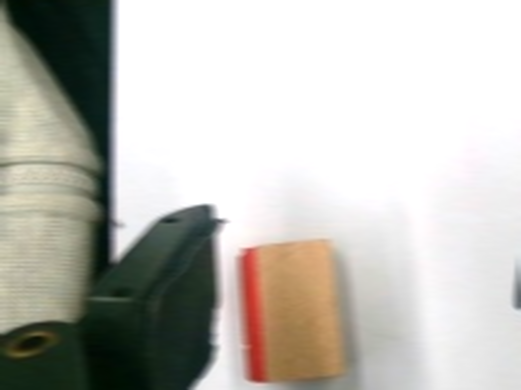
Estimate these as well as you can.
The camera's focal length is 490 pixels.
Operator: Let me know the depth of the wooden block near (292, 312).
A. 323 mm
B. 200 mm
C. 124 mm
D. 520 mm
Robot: C. 124 mm
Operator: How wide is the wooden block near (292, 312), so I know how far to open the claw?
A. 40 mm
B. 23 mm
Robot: B. 23 mm
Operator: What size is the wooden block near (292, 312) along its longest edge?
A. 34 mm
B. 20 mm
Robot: A. 34 mm
